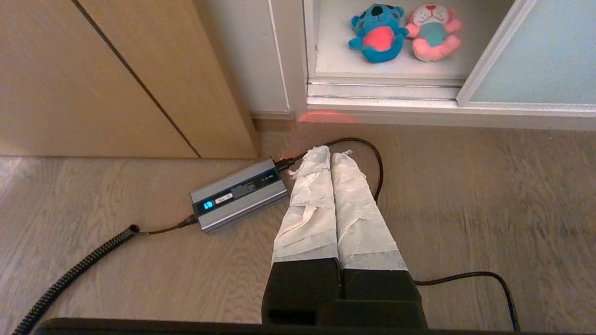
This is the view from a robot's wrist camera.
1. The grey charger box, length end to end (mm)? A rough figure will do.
227 mm
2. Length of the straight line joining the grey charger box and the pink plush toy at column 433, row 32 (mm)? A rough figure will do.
659 mm
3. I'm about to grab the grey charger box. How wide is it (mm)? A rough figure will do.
109 mm
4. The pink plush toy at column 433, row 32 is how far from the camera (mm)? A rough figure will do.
789 mm
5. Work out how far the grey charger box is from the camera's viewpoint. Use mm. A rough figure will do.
750 mm
